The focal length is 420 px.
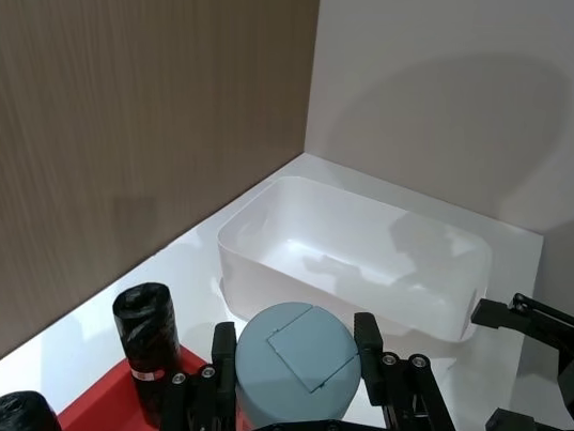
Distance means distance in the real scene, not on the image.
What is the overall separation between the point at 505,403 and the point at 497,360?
5.8cm

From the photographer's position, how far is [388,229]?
593 millimetres

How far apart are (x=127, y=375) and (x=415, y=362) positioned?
0.328 metres

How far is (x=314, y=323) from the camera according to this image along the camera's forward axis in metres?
0.180

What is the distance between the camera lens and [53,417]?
0.979 feet

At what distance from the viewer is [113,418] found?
15.99 inches

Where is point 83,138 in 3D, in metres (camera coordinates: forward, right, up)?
(0.463, -0.228, 0.086)

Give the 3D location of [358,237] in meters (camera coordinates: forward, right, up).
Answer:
(0.626, 0.105, -0.033)

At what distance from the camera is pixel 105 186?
20.29 inches

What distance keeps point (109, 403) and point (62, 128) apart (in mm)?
280

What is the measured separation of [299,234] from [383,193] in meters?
0.251

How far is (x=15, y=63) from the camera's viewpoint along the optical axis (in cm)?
37.3

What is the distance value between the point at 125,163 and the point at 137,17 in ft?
0.574

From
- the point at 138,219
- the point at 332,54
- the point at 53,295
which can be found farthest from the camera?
the point at 332,54

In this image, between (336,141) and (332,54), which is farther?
(336,141)

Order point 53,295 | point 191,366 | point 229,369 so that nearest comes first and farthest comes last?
point 229,369
point 191,366
point 53,295

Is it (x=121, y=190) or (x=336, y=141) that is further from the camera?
(x=336, y=141)

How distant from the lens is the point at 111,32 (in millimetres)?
441

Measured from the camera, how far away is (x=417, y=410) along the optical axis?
0.154 meters

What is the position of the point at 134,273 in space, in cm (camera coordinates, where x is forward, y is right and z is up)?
(61.1, -22.2, -8.4)

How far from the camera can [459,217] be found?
78.9 centimetres

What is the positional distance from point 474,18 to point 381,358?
2.180 ft

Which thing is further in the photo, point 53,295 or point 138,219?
point 138,219
